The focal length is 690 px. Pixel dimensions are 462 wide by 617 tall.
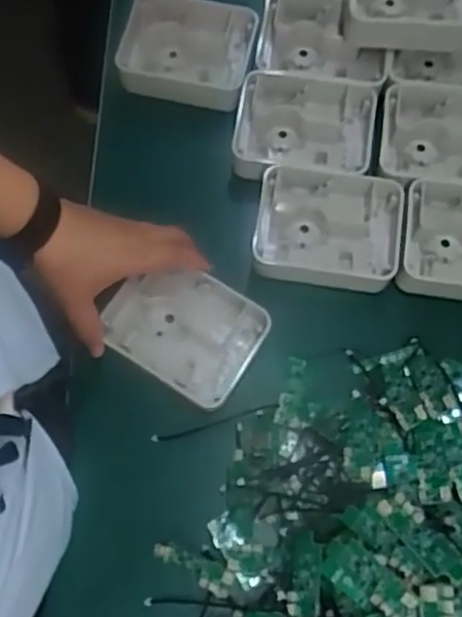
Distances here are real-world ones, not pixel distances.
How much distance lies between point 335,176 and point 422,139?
9.9 cm

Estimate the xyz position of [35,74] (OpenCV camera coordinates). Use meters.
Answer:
(-0.473, -0.566, 1.640)

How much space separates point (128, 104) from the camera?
2.242 ft

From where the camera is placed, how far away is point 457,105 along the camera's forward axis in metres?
0.65

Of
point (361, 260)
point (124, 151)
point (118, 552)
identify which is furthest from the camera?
point (124, 151)

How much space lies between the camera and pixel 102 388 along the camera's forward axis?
1.948 ft

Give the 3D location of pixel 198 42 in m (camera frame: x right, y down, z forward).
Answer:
(-0.033, -0.267, 0.685)

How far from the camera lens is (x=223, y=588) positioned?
0.55 m

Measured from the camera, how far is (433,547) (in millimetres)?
474

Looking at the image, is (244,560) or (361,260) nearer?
(244,560)

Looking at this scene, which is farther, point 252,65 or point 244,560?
point 252,65

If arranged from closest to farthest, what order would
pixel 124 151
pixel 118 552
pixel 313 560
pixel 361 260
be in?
pixel 313 560, pixel 118 552, pixel 361 260, pixel 124 151

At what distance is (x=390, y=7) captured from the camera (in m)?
0.65

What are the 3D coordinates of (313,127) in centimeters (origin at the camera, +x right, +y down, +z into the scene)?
(7.8, -17.1, 65.1)

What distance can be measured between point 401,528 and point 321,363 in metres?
0.17

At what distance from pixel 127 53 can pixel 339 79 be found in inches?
8.08

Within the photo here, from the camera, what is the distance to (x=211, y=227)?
775mm

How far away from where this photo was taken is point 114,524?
578mm

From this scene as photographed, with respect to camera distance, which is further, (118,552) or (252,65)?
(252,65)

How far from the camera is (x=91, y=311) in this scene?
555mm

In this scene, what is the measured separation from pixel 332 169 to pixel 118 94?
9.01 inches

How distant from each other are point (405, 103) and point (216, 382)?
0.31 m

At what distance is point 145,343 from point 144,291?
4.7 centimetres
